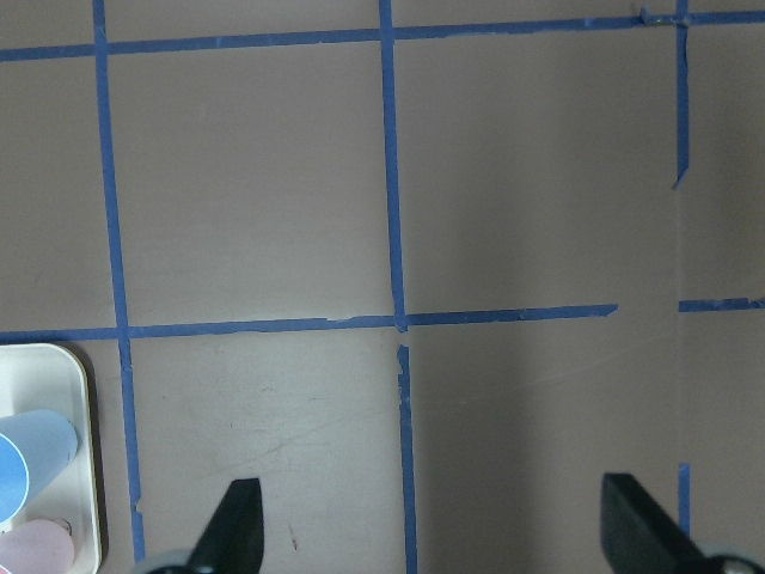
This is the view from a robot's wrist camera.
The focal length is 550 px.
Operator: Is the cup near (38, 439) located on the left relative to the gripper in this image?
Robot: yes
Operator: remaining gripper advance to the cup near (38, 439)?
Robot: 10.1 inches
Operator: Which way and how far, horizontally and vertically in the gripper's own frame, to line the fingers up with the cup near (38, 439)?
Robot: left 11.2 inches, down 3.5 inches
